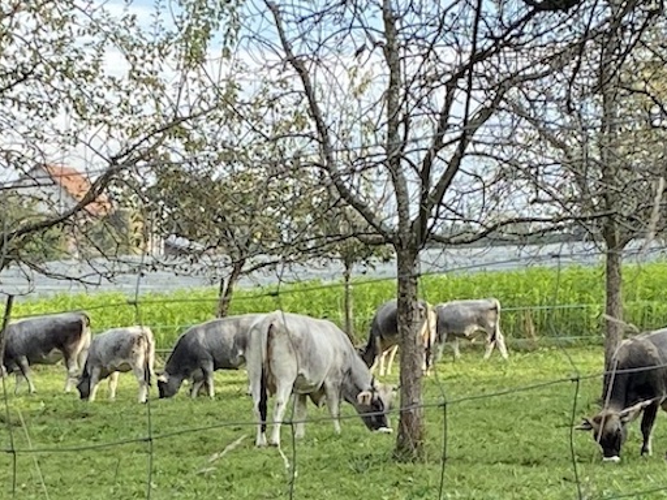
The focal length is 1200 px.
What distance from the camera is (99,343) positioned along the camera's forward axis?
17086mm

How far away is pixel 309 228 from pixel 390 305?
9.32 metres

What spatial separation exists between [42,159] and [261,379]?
337 cm

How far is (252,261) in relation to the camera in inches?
488

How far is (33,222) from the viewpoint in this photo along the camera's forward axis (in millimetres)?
12923

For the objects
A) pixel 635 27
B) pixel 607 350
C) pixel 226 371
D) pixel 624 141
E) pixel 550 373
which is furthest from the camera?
pixel 226 371

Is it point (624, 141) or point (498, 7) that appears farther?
point (624, 141)

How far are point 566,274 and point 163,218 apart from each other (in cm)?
1349

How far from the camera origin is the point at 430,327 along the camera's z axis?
16440 mm

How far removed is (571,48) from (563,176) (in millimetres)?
3635

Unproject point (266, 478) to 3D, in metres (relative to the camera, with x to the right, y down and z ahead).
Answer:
(-0.49, 1.68, 8.80)

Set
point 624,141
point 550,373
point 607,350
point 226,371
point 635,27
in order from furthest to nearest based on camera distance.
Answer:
1. point 226,371
2. point 550,373
3. point 607,350
4. point 624,141
5. point 635,27

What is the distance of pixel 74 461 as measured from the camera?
389 inches

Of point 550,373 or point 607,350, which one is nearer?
point 607,350

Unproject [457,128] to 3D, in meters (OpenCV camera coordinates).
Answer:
(0.72, -0.71, 6.98)

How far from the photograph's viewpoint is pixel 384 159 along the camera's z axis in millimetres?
8087

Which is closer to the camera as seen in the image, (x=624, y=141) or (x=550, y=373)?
(x=624, y=141)

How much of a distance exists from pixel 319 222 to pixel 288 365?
2.26m

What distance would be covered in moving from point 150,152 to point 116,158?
13.7 inches

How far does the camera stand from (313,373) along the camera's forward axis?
459 inches

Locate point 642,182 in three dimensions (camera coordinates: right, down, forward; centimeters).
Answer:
(217, -47, 842)

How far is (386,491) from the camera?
7.88m

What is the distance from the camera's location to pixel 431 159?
340 inches
